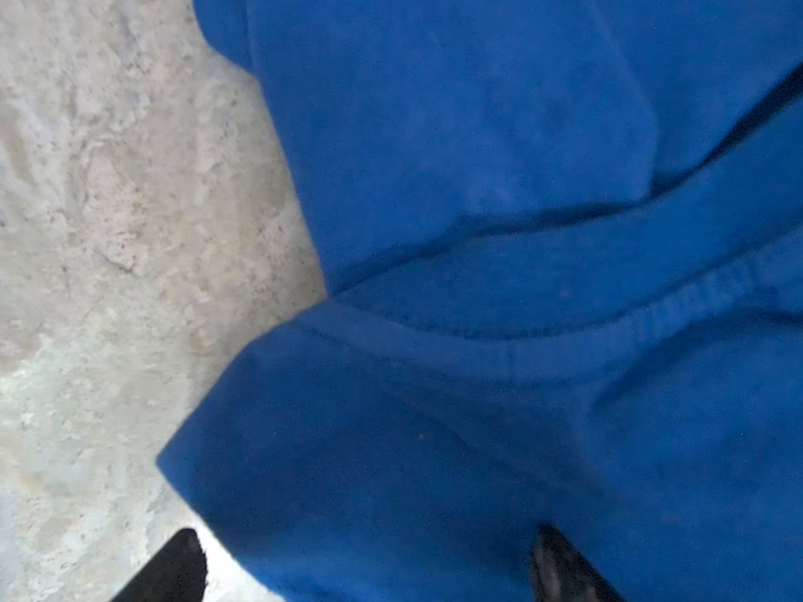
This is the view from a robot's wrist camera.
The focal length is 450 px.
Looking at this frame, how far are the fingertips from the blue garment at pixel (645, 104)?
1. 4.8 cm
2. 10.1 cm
2

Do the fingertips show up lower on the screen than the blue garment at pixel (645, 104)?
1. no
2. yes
2

